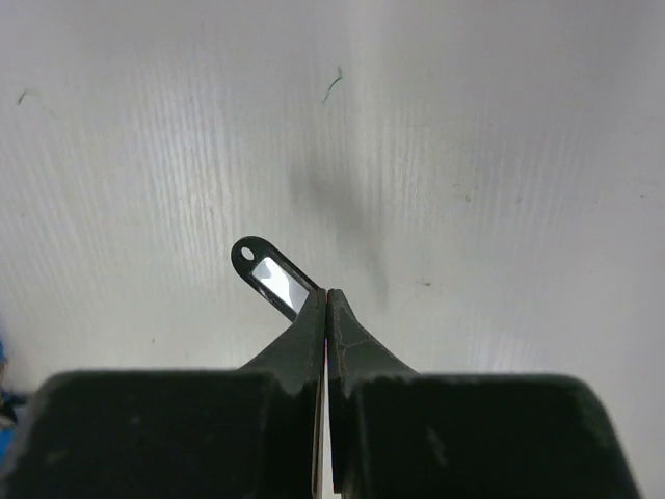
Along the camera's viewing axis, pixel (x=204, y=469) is 0.029 m out.
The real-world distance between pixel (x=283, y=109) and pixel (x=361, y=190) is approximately 0.052 m.
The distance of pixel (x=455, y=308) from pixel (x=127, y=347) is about 0.191 m.
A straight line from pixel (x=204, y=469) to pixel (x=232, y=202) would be 0.179 m long.
